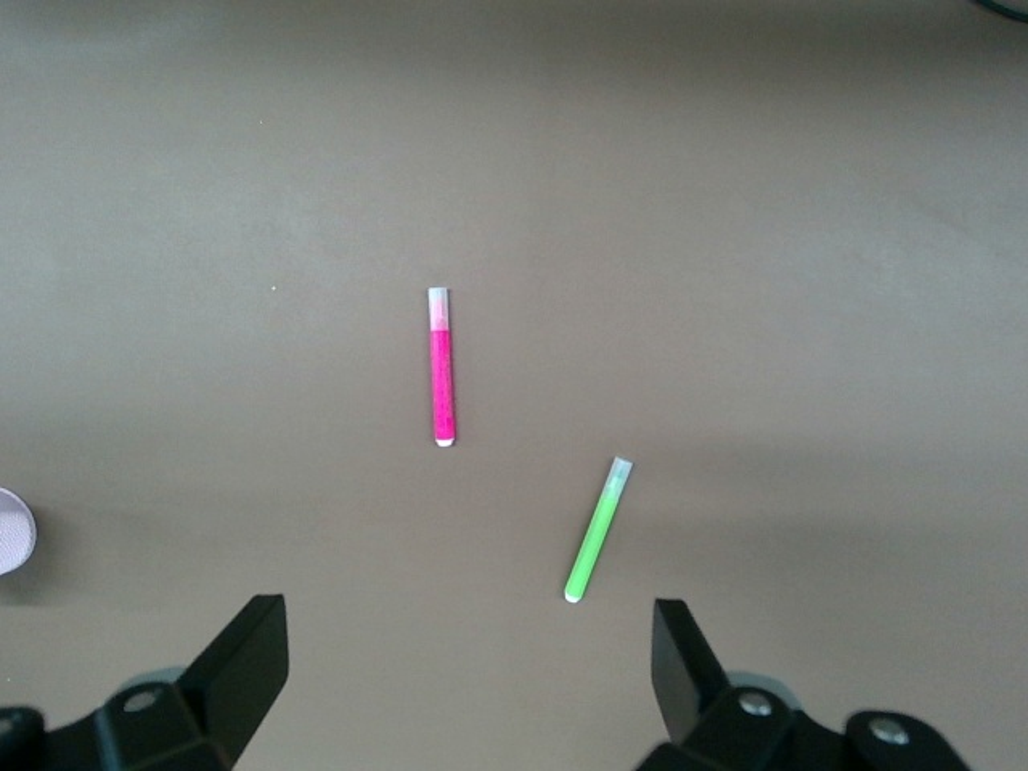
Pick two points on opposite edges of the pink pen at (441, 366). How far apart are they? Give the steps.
True size ≈ 13.1 cm
Endpoints: (438, 288), (445, 445)
Size in pixels = √((445 - 438)² + (445 - 288)²) = 157 px
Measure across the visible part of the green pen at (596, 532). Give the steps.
True size ≈ 13.3 cm
Endpoints: (570, 601), (624, 459)
Size in pixels = √((624 - 570)² + (601 - 459)²) = 152 px
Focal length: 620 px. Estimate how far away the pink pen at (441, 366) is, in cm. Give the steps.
Depth = focal length × true size / size in pixels = 620 × 13.1 / 157 = 51.7 cm
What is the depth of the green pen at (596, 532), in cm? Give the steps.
Depth = focal length × true size / size in pixels = 620 × 13.3 / 152 = 54.2 cm
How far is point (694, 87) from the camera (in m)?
0.494
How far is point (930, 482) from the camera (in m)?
0.523
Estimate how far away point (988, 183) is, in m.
0.496
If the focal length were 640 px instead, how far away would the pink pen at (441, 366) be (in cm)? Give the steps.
Depth = focal length × true size / size in pixels = 640 × 13.1 / 157 = 53.4 cm
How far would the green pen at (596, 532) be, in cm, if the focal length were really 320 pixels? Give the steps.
Depth = focal length × true size / size in pixels = 320 × 13.3 / 152 = 28.0 cm
